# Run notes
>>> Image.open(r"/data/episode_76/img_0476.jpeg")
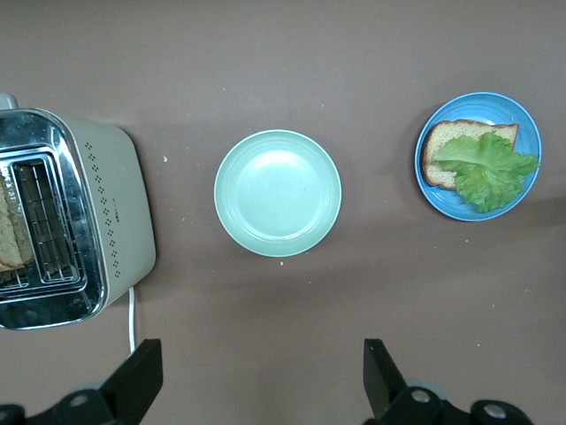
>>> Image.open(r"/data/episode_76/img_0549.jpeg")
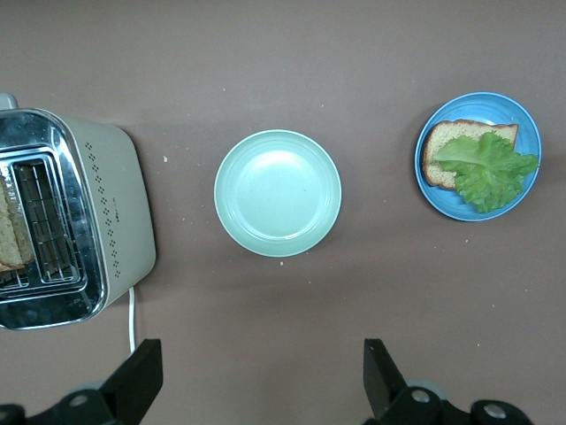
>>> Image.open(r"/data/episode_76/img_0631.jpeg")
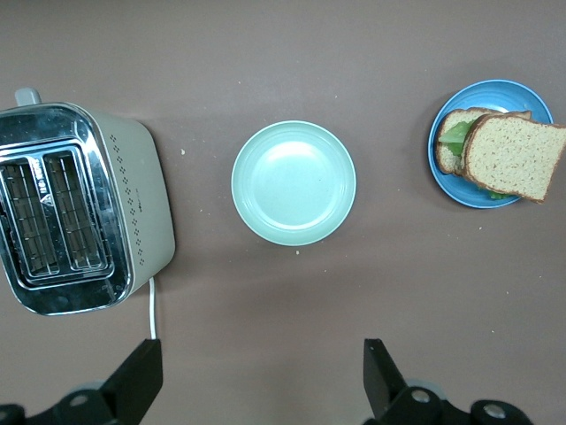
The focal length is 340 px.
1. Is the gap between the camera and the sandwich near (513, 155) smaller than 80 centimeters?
yes
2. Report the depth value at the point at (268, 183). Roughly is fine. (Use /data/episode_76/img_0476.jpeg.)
The depth is 55 centimeters.
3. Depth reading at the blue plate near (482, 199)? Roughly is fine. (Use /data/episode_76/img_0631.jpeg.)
Maybe 55 centimeters.
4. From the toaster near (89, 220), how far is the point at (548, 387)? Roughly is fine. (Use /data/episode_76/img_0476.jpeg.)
approx 79 centimeters
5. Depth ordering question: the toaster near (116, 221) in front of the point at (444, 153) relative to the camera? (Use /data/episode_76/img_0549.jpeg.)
yes
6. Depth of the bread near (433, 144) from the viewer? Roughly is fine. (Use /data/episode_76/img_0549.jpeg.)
Around 53 centimeters.
